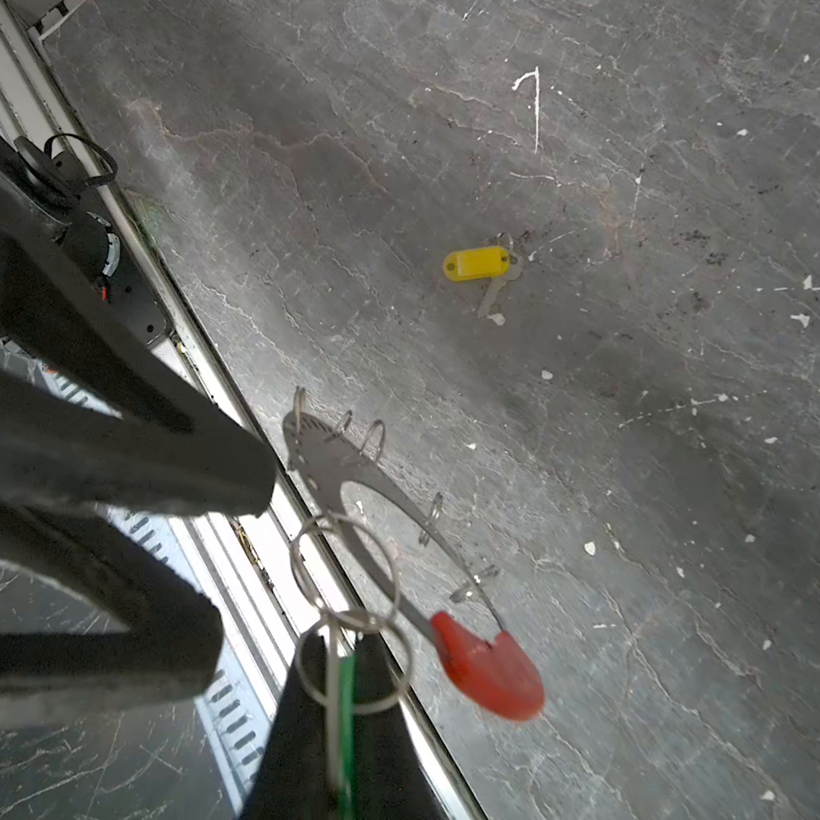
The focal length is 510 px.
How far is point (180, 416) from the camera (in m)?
0.09
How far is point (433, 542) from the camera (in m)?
0.36
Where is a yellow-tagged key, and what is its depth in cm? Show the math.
Position in the image: (485, 261)
Endpoints: (443, 267), (509, 259)
Apparent size = √((509 - 443)² + (267 - 259)²) = 66 px
True size ≈ 4.9 cm
Distance from the camera = focal length × true size / apparent size = 510 × 4.9 / 66 = 37.9 cm
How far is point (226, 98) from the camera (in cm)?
45.7
